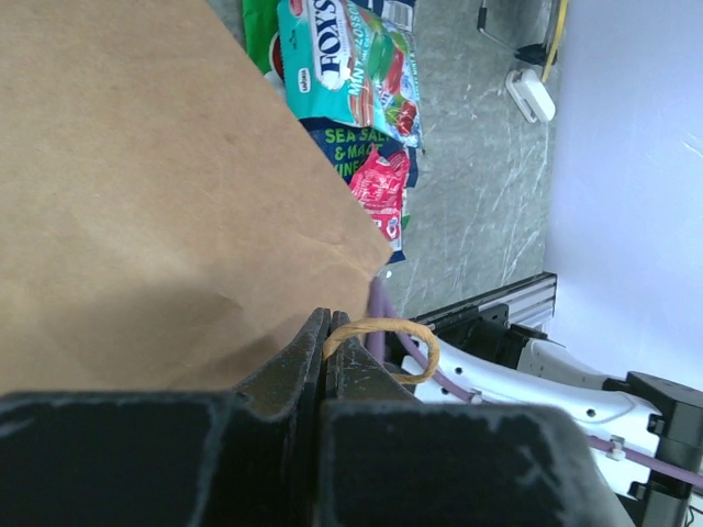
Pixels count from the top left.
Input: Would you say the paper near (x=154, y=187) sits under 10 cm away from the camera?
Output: Nope.
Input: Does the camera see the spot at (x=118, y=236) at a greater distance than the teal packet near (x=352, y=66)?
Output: Nope.
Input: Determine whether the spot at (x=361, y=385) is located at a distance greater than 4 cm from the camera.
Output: Yep.
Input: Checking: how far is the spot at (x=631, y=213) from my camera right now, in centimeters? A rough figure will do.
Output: 76 cm.
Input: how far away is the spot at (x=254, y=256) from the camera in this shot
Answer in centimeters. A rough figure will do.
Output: 16 cm.
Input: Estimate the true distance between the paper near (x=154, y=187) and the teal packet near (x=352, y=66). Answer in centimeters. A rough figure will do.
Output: 28 cm.
